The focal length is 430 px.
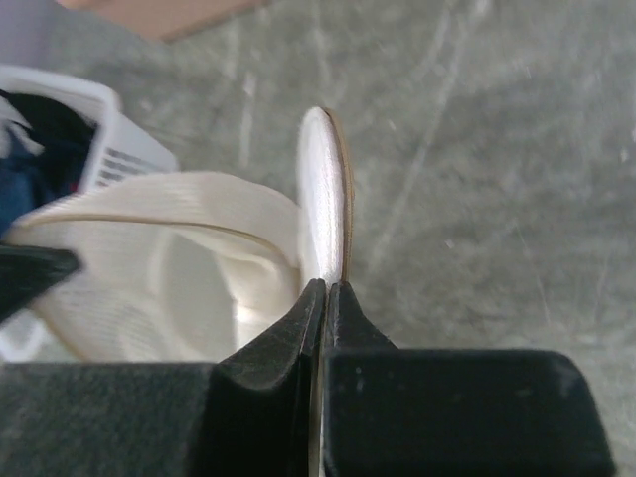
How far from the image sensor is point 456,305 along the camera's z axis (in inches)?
11.22

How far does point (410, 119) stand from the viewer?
0.331 m

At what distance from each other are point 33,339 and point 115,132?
19.3 centimetres

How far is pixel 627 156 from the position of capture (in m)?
0.241

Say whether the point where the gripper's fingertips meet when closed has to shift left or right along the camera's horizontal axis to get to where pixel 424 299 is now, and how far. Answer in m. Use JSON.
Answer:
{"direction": "right", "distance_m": 0.071}

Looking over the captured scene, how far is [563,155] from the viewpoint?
0.859ft

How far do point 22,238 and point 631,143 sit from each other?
0.362 metres

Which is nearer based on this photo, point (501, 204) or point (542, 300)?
point (542, 300)

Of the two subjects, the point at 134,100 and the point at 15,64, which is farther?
the point at 15,64

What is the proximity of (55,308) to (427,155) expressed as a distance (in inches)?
10.57

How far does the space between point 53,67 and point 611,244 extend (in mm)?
837

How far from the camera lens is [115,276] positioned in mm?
283

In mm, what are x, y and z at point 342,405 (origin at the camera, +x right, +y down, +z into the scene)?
(2, 12, 31)

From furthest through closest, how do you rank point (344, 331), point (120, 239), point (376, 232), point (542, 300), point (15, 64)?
point (15, 64)
point (376, 232)
point (120, 239)
point (542, 300)
point (344, 331)

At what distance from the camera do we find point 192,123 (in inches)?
19.28

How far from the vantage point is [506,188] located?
27.9cm

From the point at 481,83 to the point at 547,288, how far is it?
0.152 m

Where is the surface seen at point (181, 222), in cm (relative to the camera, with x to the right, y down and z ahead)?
(-8.4, -1.0, 27.4)

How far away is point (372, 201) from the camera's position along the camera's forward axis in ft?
1.108

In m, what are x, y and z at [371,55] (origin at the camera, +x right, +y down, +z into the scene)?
(0.046, -0.156, 0.363)

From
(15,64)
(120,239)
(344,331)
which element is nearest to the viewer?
(344,331)

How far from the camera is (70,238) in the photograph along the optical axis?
0.268 m

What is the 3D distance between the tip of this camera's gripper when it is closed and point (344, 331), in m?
0.056

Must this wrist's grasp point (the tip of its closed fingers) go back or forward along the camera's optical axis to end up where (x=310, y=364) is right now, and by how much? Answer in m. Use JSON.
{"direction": "back", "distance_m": 0.070}

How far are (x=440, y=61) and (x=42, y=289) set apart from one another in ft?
1.023

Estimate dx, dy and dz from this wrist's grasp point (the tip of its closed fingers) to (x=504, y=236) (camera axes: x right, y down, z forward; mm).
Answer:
(118, -20, 125)

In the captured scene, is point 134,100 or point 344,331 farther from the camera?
point 134,100
